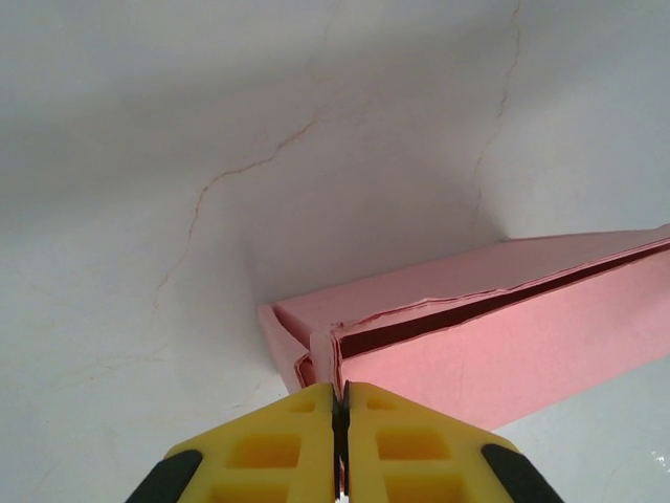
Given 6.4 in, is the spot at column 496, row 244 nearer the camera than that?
Nope.
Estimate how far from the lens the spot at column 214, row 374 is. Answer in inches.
8.2 in.
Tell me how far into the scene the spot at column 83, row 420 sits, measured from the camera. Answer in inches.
Roughly 7.5 in from the viewpoint.
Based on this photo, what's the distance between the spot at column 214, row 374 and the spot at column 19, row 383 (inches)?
roughly 3.4 in
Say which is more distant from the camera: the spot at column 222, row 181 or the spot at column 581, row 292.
I think the spot at column 222, row 181.
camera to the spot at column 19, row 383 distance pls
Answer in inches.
Depth: 7.3 in.
